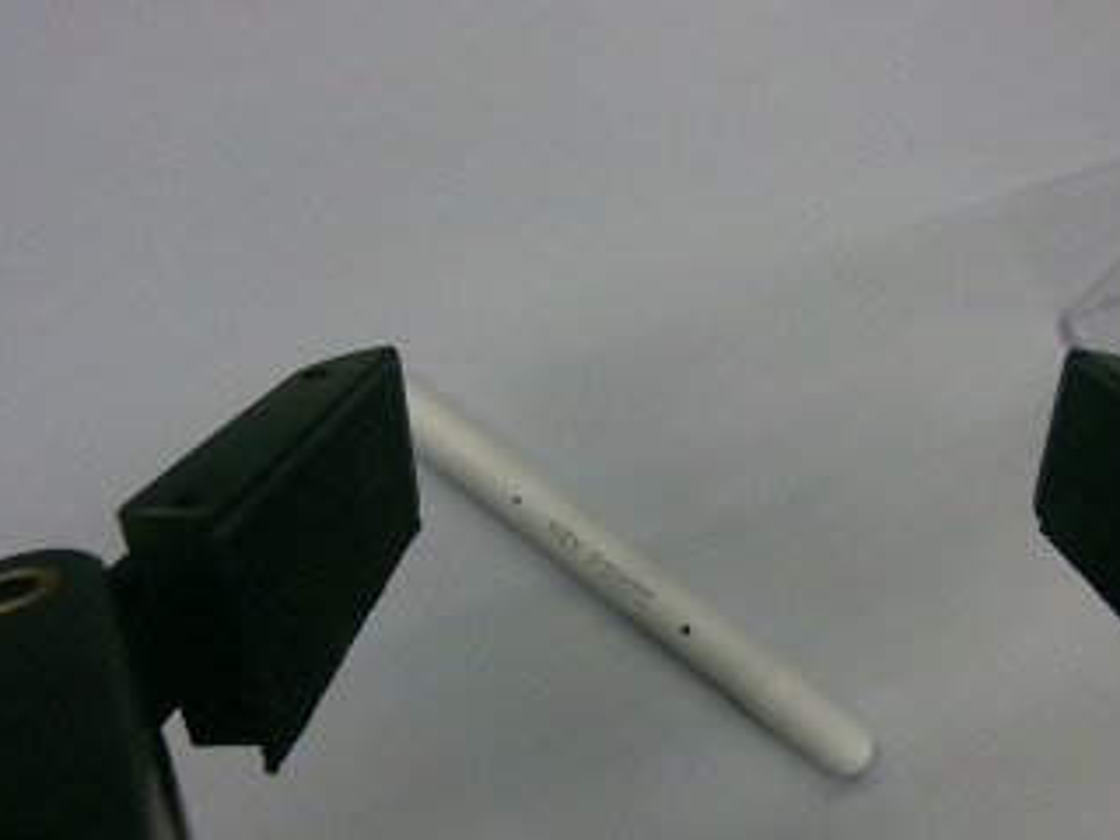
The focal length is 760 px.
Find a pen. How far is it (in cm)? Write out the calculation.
Pixel: (635, 586)
Edges: (612, 606), (646, 562)
Size in the image = sqrt((646 - 612)^2 + (606 - 562)^2) = 56 px
Physical size ≈ 1.3 cm
Distance = focal length * physical size / size in the image = 760 * 1.3 / 56 = 17.6 cm
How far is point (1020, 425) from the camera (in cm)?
20.5
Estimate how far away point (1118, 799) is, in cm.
17.1
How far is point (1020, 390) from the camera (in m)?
0.209
